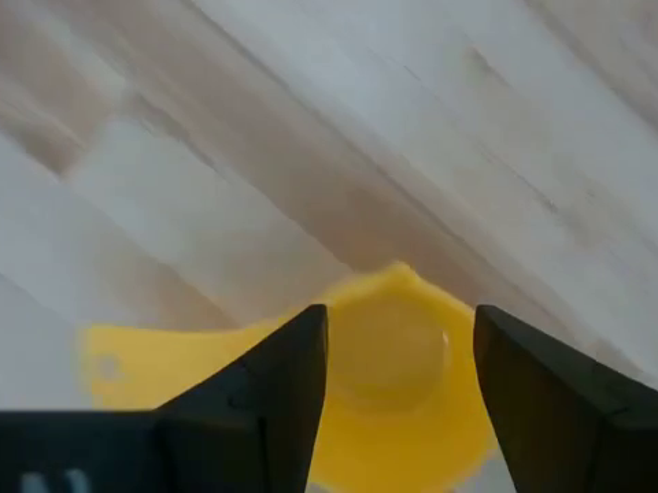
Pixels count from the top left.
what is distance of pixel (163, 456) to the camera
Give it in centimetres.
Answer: 3.6 cm
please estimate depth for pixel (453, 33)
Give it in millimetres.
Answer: 152 mm
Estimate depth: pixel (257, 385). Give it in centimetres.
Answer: 6.7 cm
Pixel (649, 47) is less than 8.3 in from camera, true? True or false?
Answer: true
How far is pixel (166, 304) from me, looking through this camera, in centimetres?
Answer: 16.9 cm
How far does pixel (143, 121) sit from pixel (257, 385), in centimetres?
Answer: 12.8 cm
